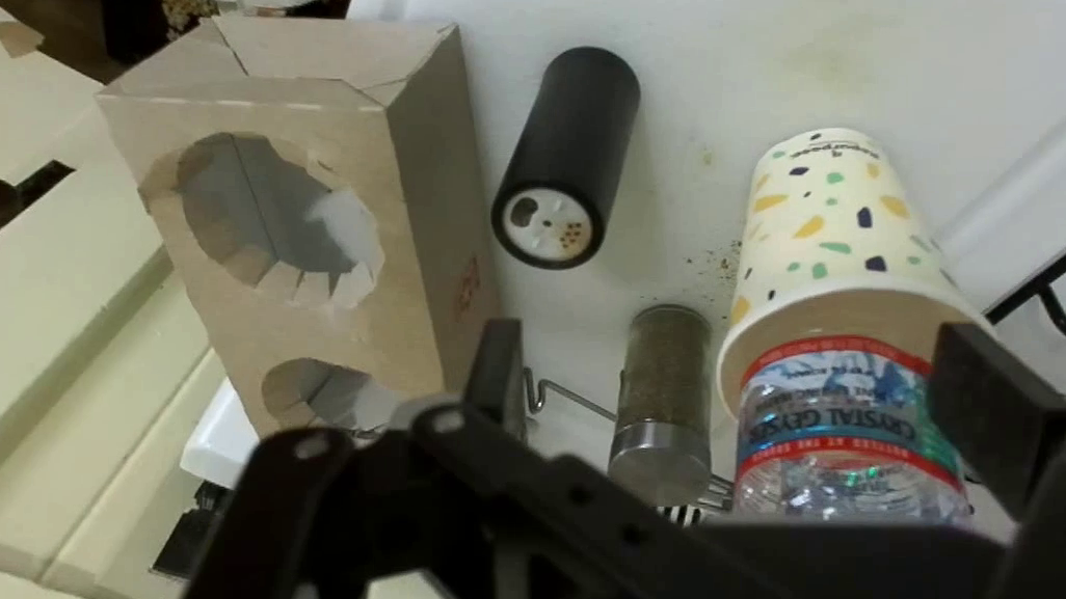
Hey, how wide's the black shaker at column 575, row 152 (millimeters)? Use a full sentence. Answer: The real width of the black shaker at column 575, row 152 is roughly 36 millimeters.
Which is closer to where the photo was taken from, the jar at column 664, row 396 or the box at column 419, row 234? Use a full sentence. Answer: Of the jar at column 664, row 396 and the box at column 419, row 234, nearest the camera position is the box.
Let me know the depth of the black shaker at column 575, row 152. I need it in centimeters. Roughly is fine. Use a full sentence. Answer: From the viewpoint of this photo, the black shaker at column 575, row 152 is 25 centimeters away.
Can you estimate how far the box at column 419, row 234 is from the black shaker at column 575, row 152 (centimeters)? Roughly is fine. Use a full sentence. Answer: Taking depth into account, the black shaker at column 575, row 152 and the box at column 419, row 234 are 7 centimeters apart.
